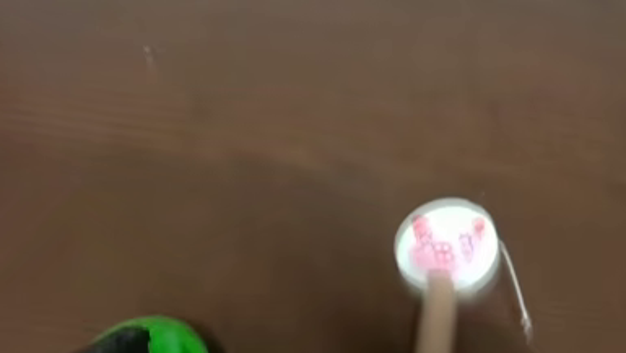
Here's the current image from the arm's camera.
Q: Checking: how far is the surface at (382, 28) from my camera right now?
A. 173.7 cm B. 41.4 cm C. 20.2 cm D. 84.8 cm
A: B
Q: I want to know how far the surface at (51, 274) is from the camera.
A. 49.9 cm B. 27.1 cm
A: B
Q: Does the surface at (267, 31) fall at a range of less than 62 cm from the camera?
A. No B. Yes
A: B
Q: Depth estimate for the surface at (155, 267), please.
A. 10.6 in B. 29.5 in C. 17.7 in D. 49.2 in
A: A
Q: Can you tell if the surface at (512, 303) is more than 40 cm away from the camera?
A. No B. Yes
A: A
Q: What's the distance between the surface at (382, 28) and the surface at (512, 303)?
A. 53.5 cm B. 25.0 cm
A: B
